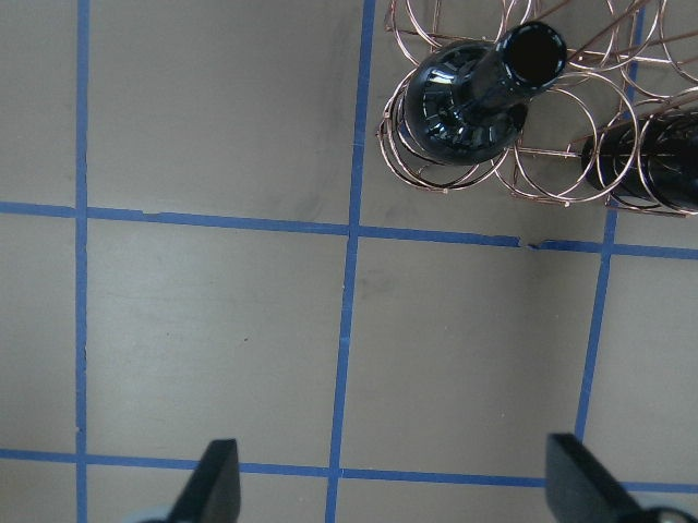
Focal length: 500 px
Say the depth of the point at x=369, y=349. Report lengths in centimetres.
~47.7cm.
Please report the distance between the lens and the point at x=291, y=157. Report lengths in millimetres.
~449mm.
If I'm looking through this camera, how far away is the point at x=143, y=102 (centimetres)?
~43.8cm.
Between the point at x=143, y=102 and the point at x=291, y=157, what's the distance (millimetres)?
~136mm.
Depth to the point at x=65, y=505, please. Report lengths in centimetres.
~49.4cm.
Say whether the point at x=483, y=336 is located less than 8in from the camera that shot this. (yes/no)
No.
